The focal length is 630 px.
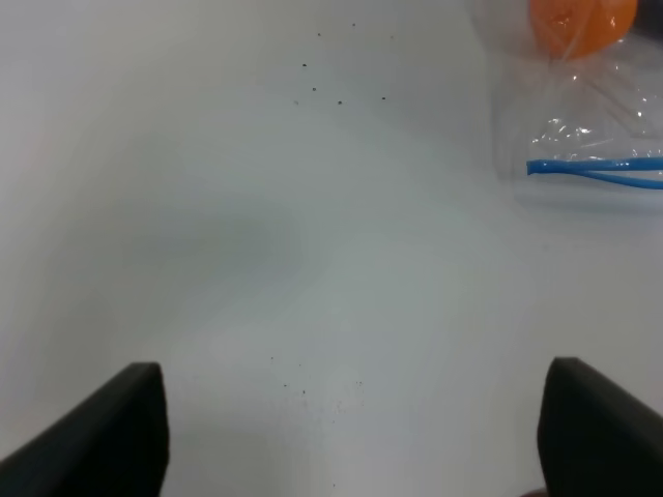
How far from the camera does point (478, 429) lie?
38.5cm

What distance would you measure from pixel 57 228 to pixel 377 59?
0.25 m

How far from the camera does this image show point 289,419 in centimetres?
38.4

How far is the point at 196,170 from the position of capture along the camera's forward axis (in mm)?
433

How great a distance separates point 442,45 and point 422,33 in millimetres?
18

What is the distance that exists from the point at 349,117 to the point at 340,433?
0.708 ft

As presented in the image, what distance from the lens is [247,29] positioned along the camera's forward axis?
18.53 inches

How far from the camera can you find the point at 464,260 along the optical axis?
420 mm

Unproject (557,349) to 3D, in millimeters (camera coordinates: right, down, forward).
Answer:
(145, 67, 404)

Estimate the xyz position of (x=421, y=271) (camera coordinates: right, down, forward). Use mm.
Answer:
(60, 18, 416)

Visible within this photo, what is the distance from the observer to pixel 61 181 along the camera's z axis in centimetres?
42.8

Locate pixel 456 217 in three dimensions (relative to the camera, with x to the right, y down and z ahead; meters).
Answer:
(0.086, -0.018, 0.429)

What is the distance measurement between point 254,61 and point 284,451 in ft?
0.89

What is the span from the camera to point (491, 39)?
47.3 cm

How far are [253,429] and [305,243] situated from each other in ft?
0.40

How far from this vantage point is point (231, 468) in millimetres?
374

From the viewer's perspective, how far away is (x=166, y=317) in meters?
0.40

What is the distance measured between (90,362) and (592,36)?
0.41m
